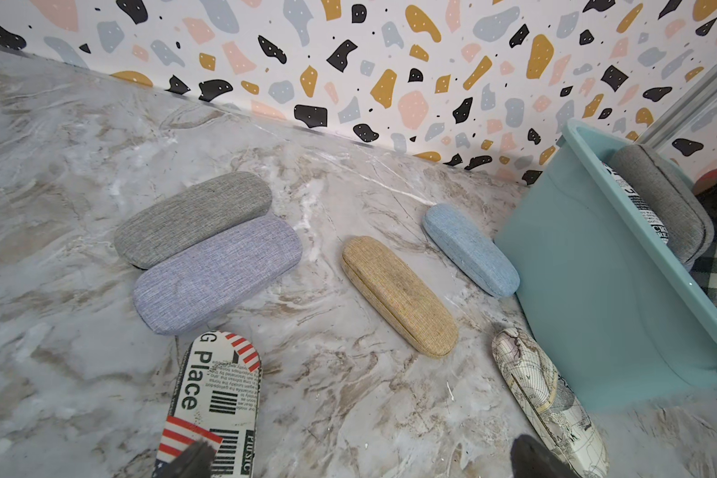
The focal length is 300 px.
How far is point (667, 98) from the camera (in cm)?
56.6
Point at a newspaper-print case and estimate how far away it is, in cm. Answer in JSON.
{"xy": [213, 412], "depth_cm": 21.6}
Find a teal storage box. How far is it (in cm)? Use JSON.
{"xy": [611, 290], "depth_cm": 30.8}
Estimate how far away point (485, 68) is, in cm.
49.3
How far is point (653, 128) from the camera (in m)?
0.608
